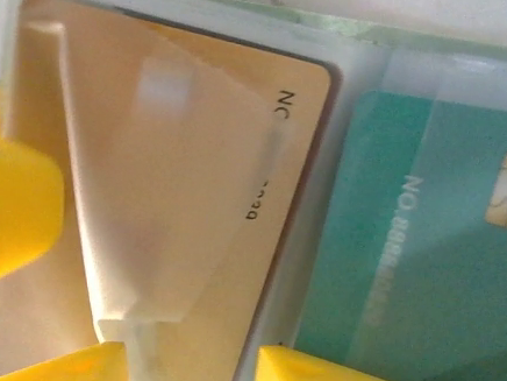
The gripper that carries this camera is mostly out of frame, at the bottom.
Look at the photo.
- Would you say the teal credit card at 434,296 is less than 0.9in from the gripper's fingertips? Return a boolean.
- false
- Operator question: how far should I jog the arm left/right and up/down to center on the tan-gold credit card at 187,139? In inches, please.
- Go 0.0in left and 1.8in up.
- What is the forward (approach-axis) distance from the jaw tips to the tan-gold credit card at 187,139? In inches, please.
- Estimated 0.4in.
